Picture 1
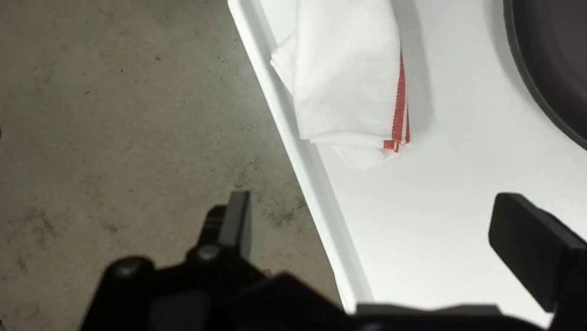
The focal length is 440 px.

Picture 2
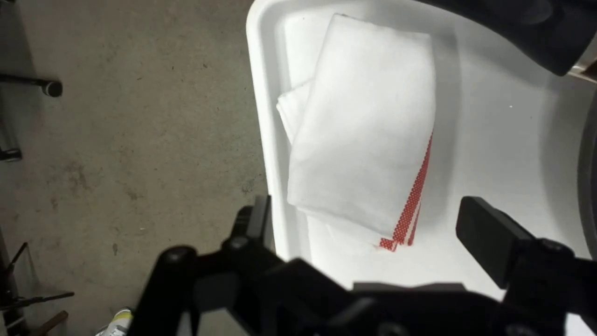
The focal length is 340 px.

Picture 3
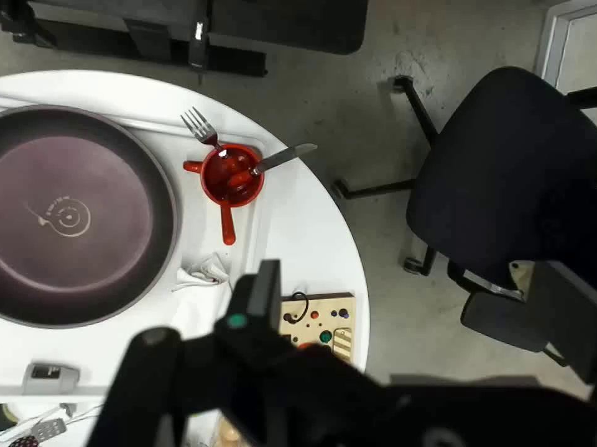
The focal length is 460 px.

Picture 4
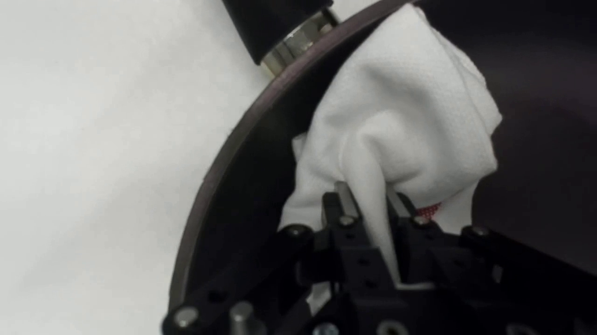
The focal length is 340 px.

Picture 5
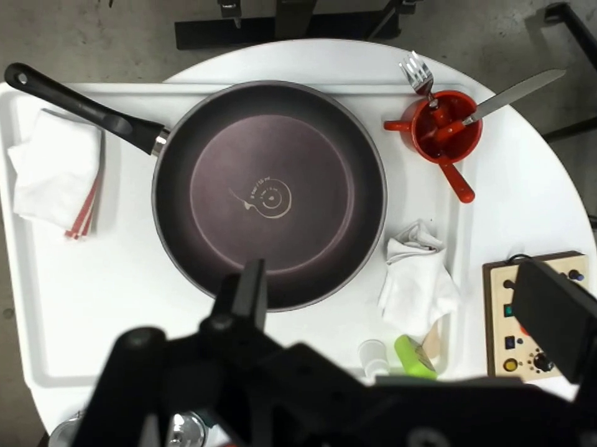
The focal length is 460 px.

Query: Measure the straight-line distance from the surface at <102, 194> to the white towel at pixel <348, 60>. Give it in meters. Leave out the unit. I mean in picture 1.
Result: 1.305
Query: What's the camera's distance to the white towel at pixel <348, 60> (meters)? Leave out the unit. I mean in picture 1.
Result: 0.374
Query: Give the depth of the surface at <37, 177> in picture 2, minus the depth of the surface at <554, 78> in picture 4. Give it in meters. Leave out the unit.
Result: 1.333
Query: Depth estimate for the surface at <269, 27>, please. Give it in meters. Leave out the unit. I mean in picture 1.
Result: 0.435
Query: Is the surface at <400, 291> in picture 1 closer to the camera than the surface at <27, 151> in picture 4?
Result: No
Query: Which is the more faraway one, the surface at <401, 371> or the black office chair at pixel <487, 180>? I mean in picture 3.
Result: surface at <401, 371>
